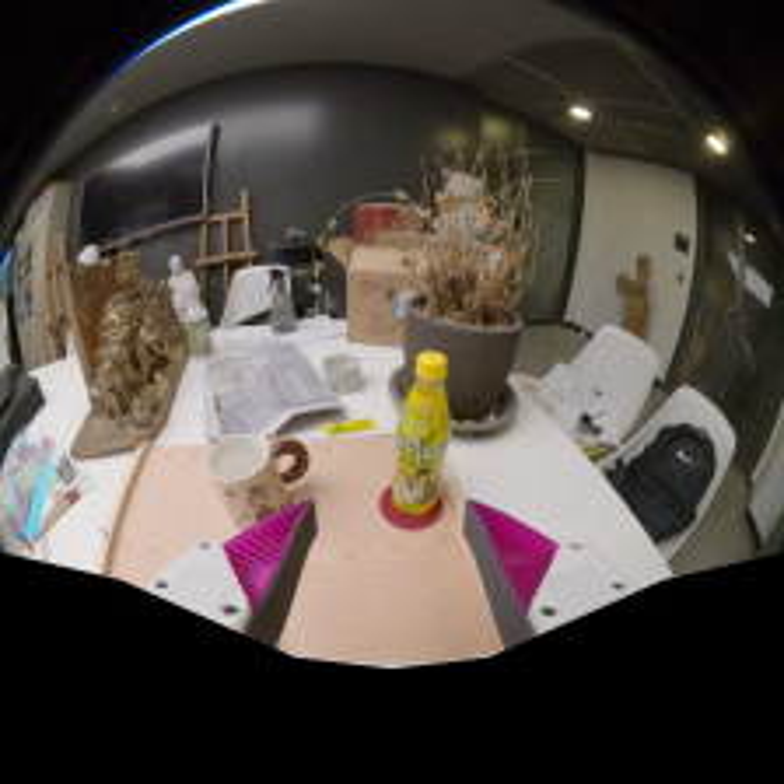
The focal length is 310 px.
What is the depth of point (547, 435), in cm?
57.1
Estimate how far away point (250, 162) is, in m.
1.64
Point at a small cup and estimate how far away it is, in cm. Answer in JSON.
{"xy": [243, 456], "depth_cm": 36.6}
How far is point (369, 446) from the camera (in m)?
0.52
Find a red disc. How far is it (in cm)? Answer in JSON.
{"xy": [397, 519], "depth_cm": 39.2}
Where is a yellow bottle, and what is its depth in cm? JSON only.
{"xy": [425, 421], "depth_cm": 31.7}
